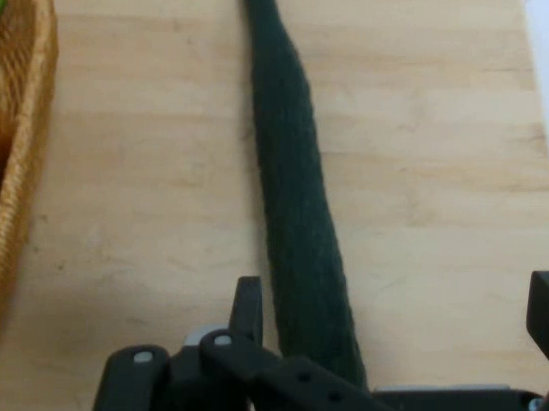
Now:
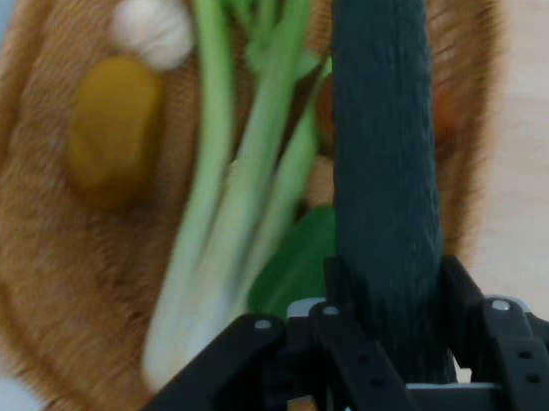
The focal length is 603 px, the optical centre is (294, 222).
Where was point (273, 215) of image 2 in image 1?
out of view
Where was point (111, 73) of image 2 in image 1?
out of view
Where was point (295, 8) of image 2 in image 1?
out of view
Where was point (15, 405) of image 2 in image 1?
out of view
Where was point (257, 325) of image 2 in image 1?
on the gripper
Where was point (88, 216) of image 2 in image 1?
out of view
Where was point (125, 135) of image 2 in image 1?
out of view
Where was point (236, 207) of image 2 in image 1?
out of view
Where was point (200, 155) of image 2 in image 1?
out of view
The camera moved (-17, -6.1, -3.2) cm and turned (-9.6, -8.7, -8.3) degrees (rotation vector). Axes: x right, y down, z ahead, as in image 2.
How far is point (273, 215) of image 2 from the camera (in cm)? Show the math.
Same point in image 1: out of view, so can't triangulate
Depth by eye ≈ 36.8 cm
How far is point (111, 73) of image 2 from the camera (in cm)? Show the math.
Same point in image 1: out of view, so can't triangulate
Depth by eye ≈ 35.7 cm
